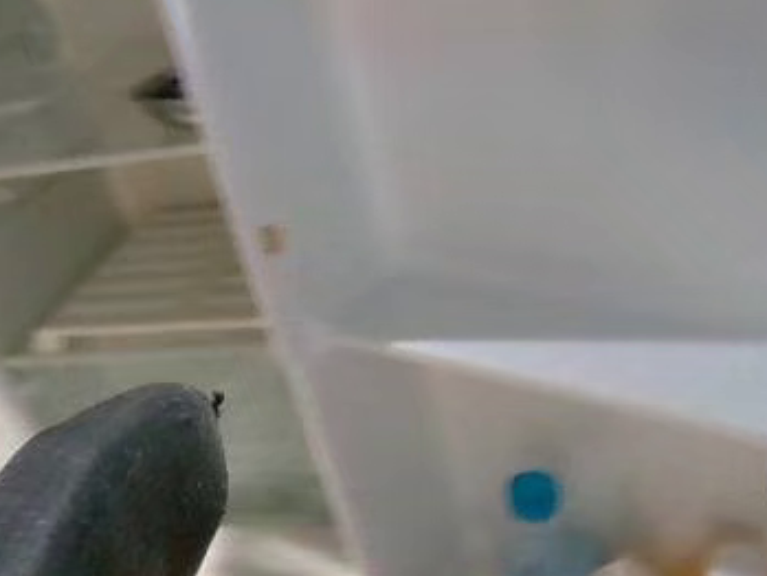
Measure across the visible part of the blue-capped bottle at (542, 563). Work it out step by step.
True span ≈ 5.7 cm
Edges: (506, 563), (601, 563)
Span in pixels = 601 − 506 = 95 px
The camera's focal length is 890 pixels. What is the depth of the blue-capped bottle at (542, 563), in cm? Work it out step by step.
Distance from the camera = focal length × true span / span in pixels = 890 × 5.7 / 95 = 53.4 cm
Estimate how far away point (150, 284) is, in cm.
84.1
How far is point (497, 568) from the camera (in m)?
0.61
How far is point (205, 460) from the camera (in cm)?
9.6
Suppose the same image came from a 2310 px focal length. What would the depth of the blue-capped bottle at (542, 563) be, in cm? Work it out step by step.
Distance from the camera = focal length × true span / span in pixels = 2310 × 5.7 / 95 = 138.6 cm
